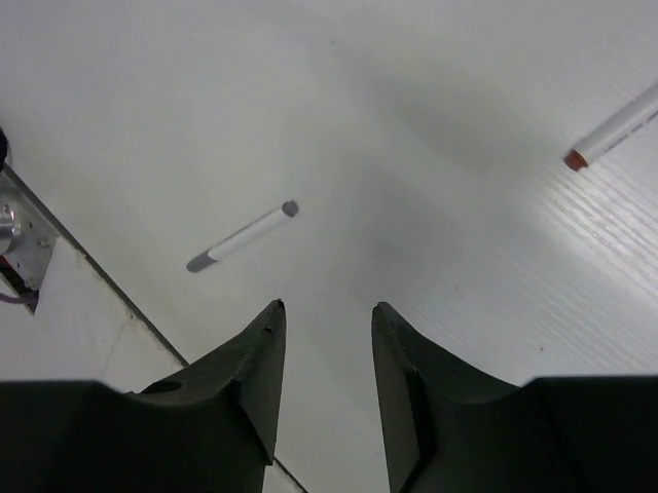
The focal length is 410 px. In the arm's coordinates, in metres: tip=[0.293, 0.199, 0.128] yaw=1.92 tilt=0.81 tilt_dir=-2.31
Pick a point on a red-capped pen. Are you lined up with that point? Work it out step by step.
Red-capped pen: pixel (616, 129)
Going straight down, the gripper lands at: (420, 252)
Error right in the picture ≈ 0.105 m
Error up in the picture ≈ 0.076 m
Picture right, in the arm's axes = (cos(yaw), sin(yaw)) = (cos(1.92), sin(1.92)) = (-0.342, 0.940)
Picture up, in the arm's axes = (-sin(yaw), cos(yaw)) = (-0.940, -0.342)
Move = error right × picture right + error up × picture up = 0.105 × (-0.342, 0.940) + 0.076 × (-0.940, -0.342) = (-0.107, 0.073) m
New position = tip + move = (0.293, 0.199) + (-0.107, 0.073) = (0.186, 0.272) m
Distance to move = √((-0.107)² + 0.073²) = 0.130 m
Lined up (within 0.02 m)? 0.130 ≥ 0.02, so no
